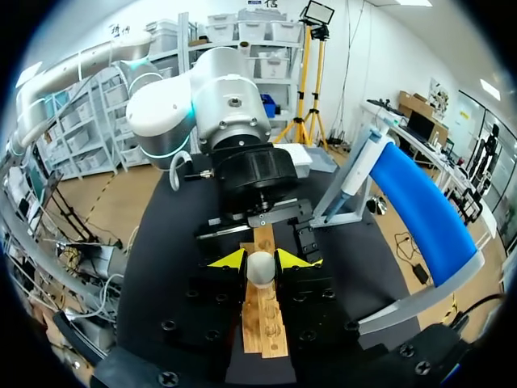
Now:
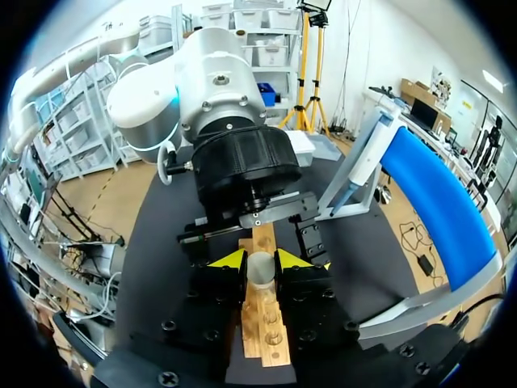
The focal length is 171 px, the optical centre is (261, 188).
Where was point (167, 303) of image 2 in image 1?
[170, 301]
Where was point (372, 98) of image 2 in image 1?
[370, 110]
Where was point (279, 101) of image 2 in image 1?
[278, 113]
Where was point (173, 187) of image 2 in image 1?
[178, 192]
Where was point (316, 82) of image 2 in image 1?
[315, 94]
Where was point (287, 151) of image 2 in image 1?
[290, 166]
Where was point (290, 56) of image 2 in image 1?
[291, 69]
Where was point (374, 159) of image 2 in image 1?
[363, 172]
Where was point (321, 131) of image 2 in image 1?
[319, 143]
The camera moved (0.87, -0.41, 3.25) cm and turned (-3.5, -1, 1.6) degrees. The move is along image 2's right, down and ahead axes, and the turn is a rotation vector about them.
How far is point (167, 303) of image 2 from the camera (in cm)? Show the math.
Same point in image 1: (170, 301)
Lens distortion: too large to triangulate
Depth ≈ 24.2 cm
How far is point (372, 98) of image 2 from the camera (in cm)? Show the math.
Same point in image 1: (370, 110)
Lens distortion: too large to triangulate
Depth ≈ 160.6 cm
